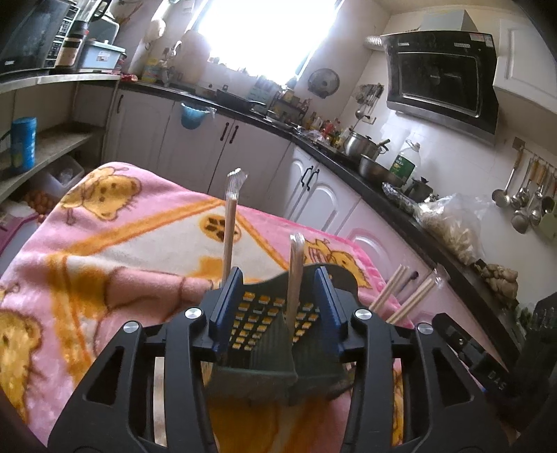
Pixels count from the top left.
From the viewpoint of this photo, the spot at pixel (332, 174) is 94.7 centimetres away.
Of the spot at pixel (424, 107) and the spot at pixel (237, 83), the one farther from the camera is the spot at pixel (237, 83).
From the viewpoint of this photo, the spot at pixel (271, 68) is 159.2 centimetres away.
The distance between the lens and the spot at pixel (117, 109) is 93.3 centimetres.
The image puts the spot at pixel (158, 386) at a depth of 14.3 centimetres.
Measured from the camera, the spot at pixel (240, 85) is 156.3 centimetres away.
